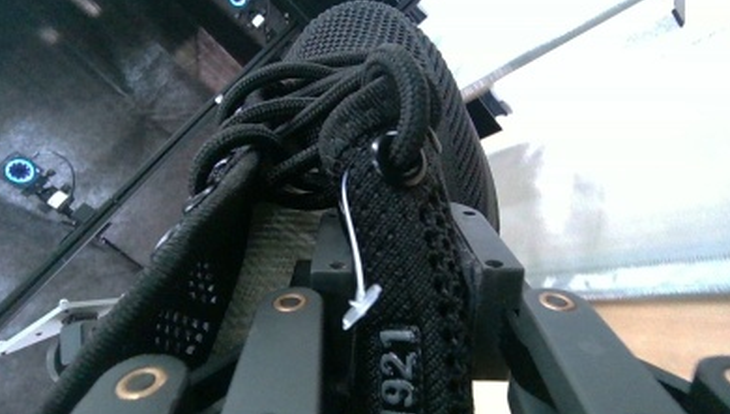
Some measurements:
How much distance separates the camera from the white plastic tag?
approximately 3.2 inches

